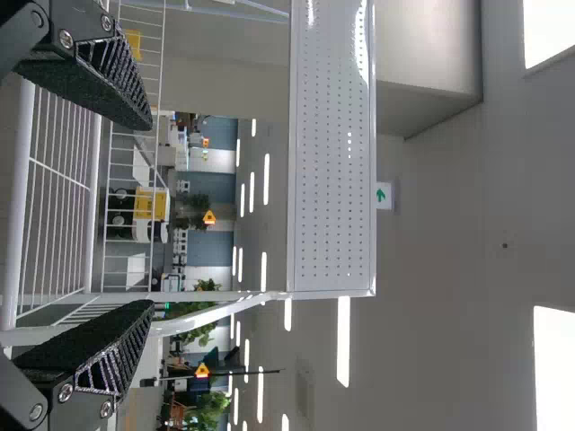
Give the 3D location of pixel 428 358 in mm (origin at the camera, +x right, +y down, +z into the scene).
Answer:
(961, 1028, 2479)

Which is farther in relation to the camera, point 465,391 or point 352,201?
point 465,391

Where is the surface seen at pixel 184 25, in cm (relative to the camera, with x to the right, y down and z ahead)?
(-50.9, -89.7, 167.3)

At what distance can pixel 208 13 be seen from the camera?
155.7 centimetres

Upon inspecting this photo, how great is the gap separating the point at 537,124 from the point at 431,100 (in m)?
0.58

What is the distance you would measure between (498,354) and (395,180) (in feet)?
4.84

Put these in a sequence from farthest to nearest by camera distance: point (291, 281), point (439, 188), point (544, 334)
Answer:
point (439, 188) > point (544, 334) > point (291, 281)

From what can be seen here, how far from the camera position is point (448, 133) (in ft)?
7.68

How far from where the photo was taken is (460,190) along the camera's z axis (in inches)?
87.51

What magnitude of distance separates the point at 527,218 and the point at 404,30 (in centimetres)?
120.8

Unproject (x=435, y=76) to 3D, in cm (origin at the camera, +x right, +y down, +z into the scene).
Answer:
(81.5, -77.8, 199.7)

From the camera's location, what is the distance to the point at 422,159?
8.508 feet

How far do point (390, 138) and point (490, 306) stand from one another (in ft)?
4.86

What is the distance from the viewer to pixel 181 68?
1.78 metres

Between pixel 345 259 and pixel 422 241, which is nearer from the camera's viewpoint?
pixel 345 259

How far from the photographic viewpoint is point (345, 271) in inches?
28.15

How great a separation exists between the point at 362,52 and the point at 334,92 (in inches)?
4.70

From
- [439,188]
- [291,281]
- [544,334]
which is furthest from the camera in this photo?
[439,188]

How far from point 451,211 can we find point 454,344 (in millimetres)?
850

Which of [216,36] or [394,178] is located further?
[394,178]

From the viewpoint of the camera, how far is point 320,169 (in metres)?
0.71

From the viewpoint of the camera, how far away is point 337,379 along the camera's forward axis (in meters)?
3.94

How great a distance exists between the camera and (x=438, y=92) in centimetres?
200.9
